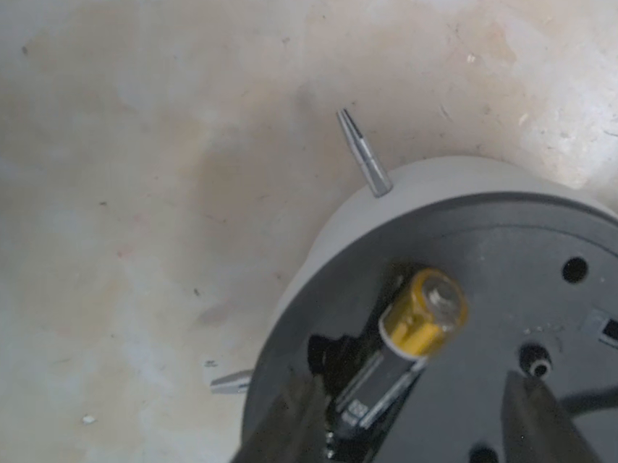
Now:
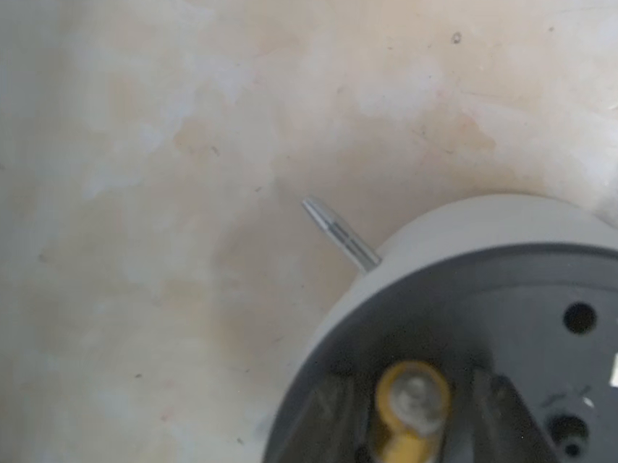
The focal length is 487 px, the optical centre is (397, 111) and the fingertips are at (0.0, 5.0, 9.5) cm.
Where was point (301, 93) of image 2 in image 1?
out of view
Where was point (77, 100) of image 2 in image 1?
out of view
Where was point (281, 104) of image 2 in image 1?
out of view
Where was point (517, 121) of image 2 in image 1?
[540, 43]
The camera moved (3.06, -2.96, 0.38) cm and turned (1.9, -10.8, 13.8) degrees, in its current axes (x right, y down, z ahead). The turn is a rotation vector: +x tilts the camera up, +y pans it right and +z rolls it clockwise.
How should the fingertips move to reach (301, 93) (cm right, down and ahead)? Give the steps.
In image 1: out of view, so can't triangulate
Depth by eye: about 13.2 cm
Right of the camera = (x - centre x) * depth / focal length = (301 - 397) * 13.2 / 487 = -2.6 cm
Down from the camera = (y - centre y) * depth / focal length = (93 - 111) * 13.2 / 487 = -0.5 cm
Offset = (right, down, depth) - fingertips = (-2.6, -0.5, 13.2) - (0.0, 5.0, 9.5) = (-2.6, -5.5, 3.7) cm
Between the fingers? no
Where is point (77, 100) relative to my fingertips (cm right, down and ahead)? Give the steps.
In image 1: out of view, so can't triangulate
Depth by eye: about 13.3 cm
Right of the camera = (x - centre x) * depth / focal length = (77 - 397) * 13.3 / 487 = -8.7 cm
Down from the camera = (y - centre y) * depth / focal length = (100 - 111) * 13.3 / 487 = -0.3 cm
Offset = (right, down, depth) - fingertips = (-8.7, -0.3, 13.3) - (0.0, 5.0, 9.5) = (-8.7, -5.3, 3.8) cm
Between the fingers? no
